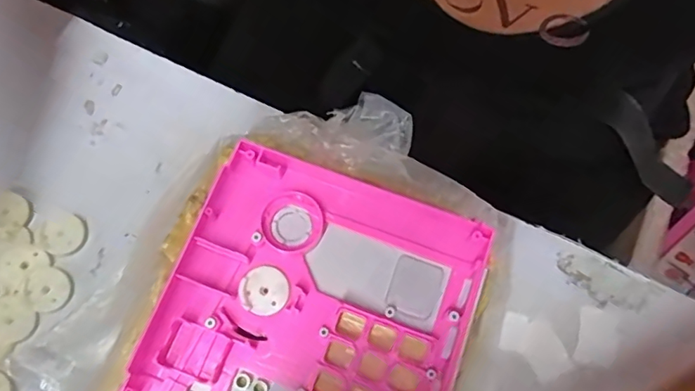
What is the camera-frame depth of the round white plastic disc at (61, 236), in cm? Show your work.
Opposite edges: (36, 232), (87, 232)
True size across the view ≈ 2.8 cm
Size in pixels = 87 - 36 = 51 px
Focal length ≈ 520 px
Depth = focal length × true size / size in pixels = 520 × 2.8 / 51 = 28.5 cm
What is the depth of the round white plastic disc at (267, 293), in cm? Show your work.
Opposite edges: (237, 290), (290, 290)
True size across the view ≈ 2.5 cm
Size in pixels = 290 - 237 = 53 px
Depth = focal length × true size / size in pixels = 520 × 2.5 / 53 = 24.5 cm
